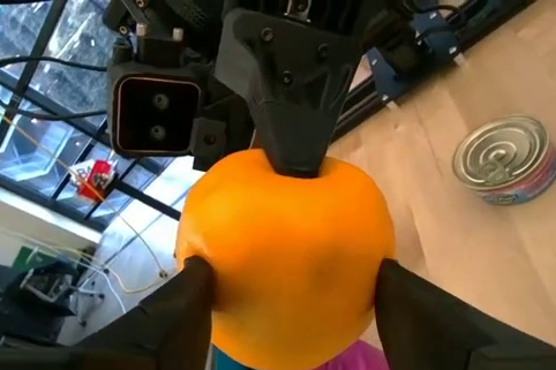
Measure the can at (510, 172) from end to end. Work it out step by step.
Physical size ≈ 8.8 cm
Edges: (486, 125), (525, 201)
Size in the image = √((525 - 486)² + (201 - 125)²) = 85 px
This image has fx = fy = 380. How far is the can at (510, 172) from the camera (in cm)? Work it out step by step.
Distance = focal length · physical size / size in the image = 380 · 8.8 / 85 = 39.3 cm
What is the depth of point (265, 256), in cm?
9.7
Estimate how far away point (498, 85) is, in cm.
45.6
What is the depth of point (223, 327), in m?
0.109
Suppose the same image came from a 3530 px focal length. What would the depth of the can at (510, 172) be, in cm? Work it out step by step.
Distance = focal length · physical size / size in the image = 3530 · 8.8 / 85 = 365.5 cm
